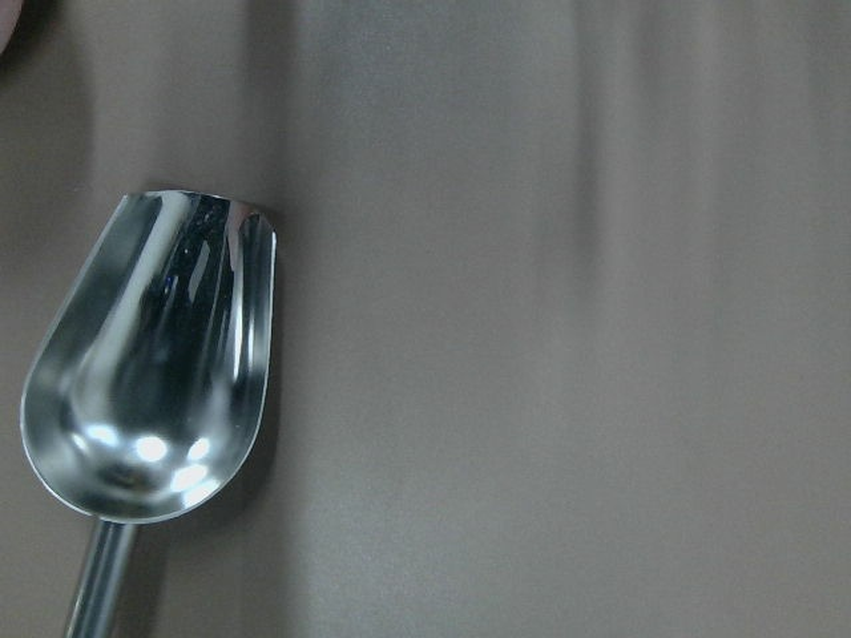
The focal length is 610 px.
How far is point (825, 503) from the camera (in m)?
0.32
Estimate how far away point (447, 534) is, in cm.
30.8
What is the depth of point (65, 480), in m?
0.25
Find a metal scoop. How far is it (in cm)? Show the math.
Position in the image: (148, 374)
Opposite edges: (35, 361), (242, 464)
Apparent size = √((242 − 35)² + (464 − 361)²) = 231 px
Actual size ≈ 9.6 cm
Depth = focal length × actual size / apparent size = 610 × 9.6 / 231 = 25.4 cm
